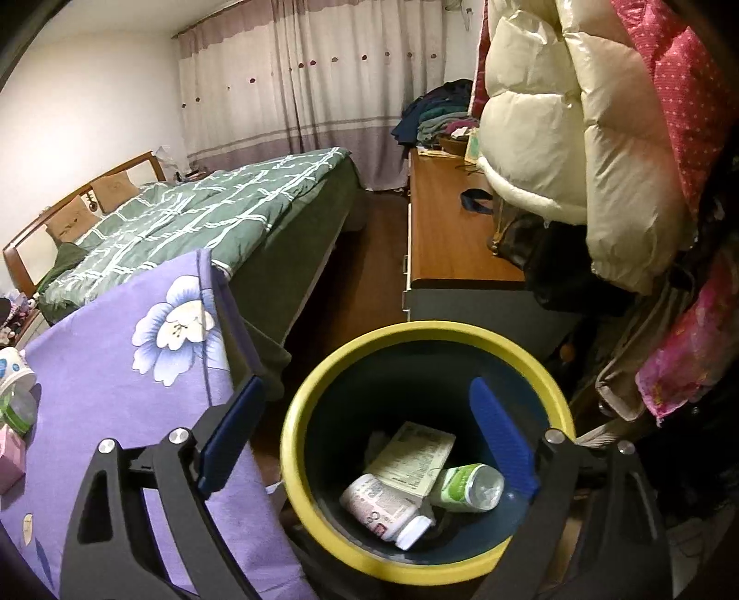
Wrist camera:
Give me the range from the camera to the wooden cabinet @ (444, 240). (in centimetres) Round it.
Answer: 67
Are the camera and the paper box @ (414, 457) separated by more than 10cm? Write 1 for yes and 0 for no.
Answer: 1
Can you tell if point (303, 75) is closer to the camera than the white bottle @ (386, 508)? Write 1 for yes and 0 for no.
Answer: 0
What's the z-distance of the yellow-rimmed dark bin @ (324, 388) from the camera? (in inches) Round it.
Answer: 9
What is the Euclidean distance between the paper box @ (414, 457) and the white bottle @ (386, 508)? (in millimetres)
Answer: 90
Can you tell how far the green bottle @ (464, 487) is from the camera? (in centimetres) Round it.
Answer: 23
